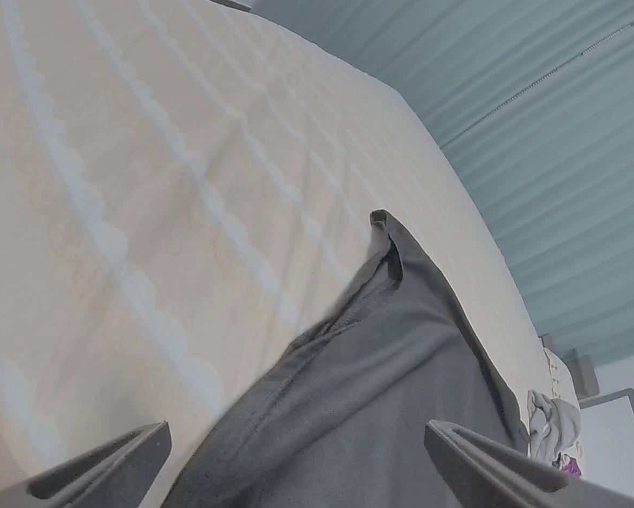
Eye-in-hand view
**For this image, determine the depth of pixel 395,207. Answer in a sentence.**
The estimated depth of pixel 395,207 from the camera is 0.397 m.

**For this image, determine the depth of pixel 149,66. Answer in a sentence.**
The estimated depth of pixel 149,66 from the camera is 0.195 m.

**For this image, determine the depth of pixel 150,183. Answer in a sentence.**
The estimated depth of pixel 150,183 from the camera is 0.151 m.

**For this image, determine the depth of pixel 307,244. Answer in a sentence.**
The estimated depth of pixel 307,244 from the camera is 0.223 m.

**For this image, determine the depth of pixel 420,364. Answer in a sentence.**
The estimated depth of pixel 420,364 from the camera is 0.257 m.

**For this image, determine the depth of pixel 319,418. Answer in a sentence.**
The estimated depth of pixel 319,418 from the camera is 0.148 m.

